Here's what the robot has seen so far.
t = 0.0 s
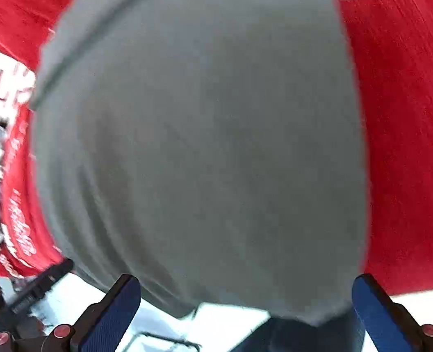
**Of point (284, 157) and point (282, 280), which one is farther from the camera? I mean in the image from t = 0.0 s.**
Point (282, 280)

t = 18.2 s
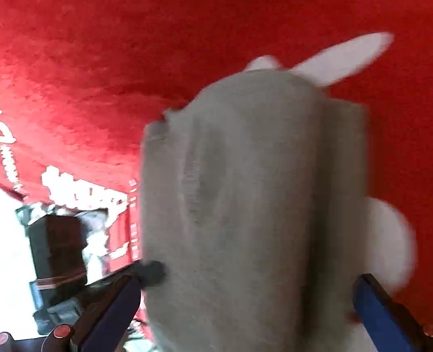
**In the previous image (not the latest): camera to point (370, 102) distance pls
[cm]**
10.8 centimeters

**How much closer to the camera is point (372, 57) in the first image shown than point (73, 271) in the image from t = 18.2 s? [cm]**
12.7 centimeters

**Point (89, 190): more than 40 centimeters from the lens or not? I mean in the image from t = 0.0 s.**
No

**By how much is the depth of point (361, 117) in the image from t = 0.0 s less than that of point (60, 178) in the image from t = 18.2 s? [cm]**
55.3 centimeters

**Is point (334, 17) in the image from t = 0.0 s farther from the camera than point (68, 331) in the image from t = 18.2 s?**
Yes

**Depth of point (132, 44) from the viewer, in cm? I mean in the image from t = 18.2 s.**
18.0 centimeters

